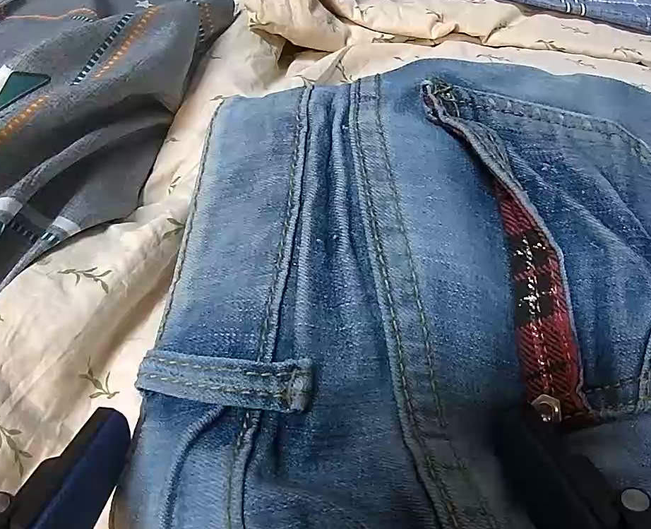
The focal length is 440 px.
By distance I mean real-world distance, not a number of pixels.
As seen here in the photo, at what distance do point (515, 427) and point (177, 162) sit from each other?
0.202 metres

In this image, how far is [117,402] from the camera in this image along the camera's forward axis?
0.469ft

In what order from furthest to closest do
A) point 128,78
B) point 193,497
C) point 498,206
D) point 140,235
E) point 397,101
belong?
point 128,78, point 140,235, point 397,101, point 498,206, point 193,497

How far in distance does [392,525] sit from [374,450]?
0.018m

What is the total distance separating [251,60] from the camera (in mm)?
259

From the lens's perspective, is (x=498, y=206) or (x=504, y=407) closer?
(x=504, y=407)

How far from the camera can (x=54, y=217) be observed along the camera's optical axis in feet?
0.557

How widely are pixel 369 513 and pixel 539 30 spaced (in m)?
0.381

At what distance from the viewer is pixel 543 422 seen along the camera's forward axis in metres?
0.087

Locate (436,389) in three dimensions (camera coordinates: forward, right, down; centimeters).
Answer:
(9.2, 2.5, 2.8)

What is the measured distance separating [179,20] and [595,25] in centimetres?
34.9

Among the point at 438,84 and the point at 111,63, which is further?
the point at 111,63

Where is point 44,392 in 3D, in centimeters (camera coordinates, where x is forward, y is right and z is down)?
(13.2, -10.5, 4.7)

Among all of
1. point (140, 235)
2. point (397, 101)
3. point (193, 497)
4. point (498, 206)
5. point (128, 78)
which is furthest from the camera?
point (128, 78)

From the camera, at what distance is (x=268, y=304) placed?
0.340ft

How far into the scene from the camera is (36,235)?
0.162m

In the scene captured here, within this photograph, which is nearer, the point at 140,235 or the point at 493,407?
the point at 493,407

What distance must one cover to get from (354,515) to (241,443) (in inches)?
1.17

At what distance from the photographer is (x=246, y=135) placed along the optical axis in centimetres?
14.4

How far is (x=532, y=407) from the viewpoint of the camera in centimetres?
9.2

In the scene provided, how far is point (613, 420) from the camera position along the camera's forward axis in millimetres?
91

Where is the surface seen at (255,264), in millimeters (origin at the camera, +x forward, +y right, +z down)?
(111, -18, 0)

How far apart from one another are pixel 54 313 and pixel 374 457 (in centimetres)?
12.7
